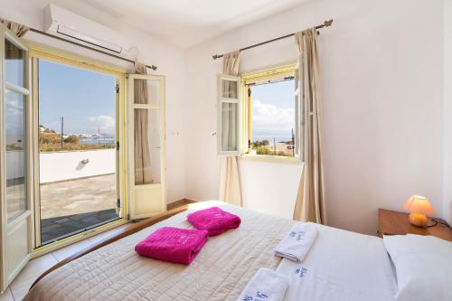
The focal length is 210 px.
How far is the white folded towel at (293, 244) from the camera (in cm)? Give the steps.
Edges: (312, 222), (285, 258)
Real size ≈ 28.5 cm
Size in pixels = √((312 - 285)² + (258 - 222)²) = 45 px
Distance = focal length × real size / size in pixels = 210 × 28.5 / 45 = 133.0 cm
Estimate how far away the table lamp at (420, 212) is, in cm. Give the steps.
Edges: (419, 195), (419, 226)
Real size ≈ 25.5 cm
Size in pixels = 226 - 195 = 31 px
Distance = focal length × real size / size in pixels = 210 × 25.5 / 31 = 172.7 cm
